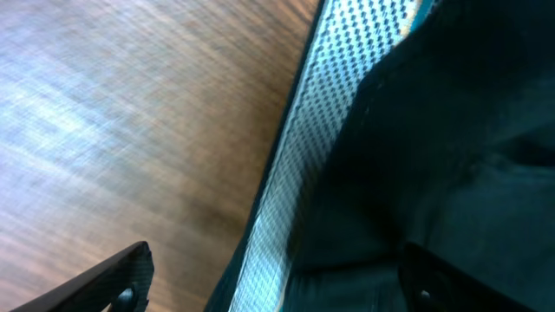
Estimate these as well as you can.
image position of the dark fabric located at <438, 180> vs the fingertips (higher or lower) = Higher.
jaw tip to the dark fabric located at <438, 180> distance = 2.9 in.
